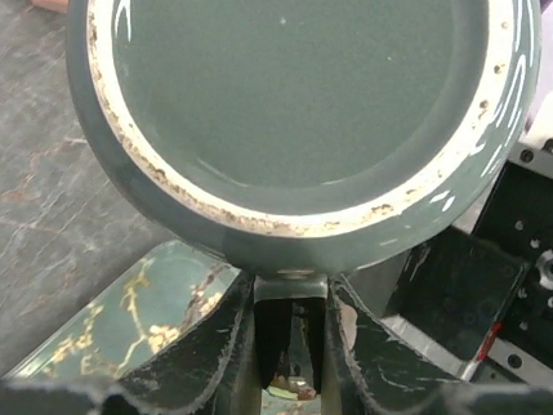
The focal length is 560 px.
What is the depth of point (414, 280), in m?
0.24
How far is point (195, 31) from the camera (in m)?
0.09
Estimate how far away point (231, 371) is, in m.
0.08
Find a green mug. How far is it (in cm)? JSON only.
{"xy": [302, 53], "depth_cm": 9.1}
